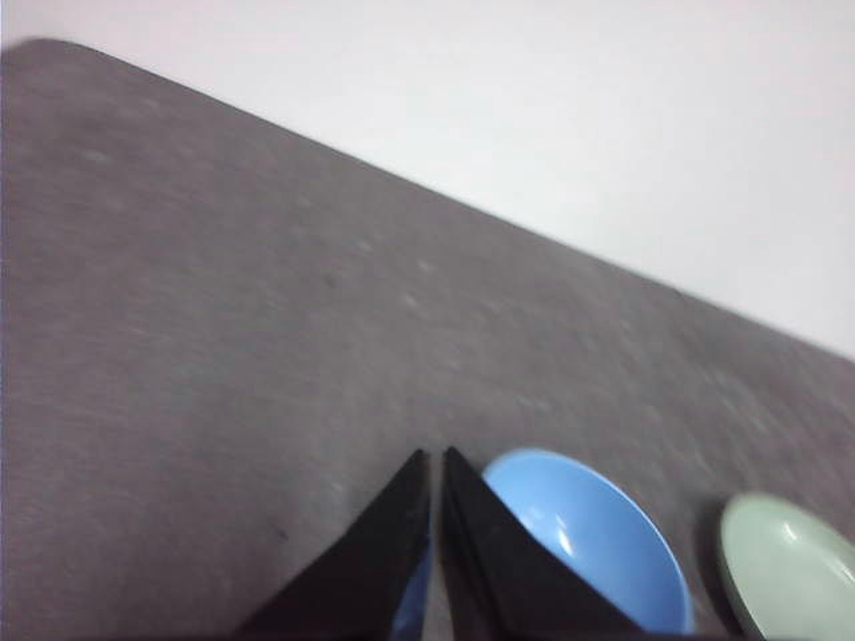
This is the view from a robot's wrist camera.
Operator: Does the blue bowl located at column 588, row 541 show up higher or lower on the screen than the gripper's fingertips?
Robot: lower
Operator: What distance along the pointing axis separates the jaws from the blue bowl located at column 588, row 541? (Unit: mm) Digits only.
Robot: 206
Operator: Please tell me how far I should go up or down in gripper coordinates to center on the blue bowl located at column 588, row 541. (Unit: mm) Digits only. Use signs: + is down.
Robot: +194
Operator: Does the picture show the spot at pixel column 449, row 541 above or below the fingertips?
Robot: below
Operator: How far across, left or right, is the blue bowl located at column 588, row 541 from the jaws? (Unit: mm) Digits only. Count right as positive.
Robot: +94
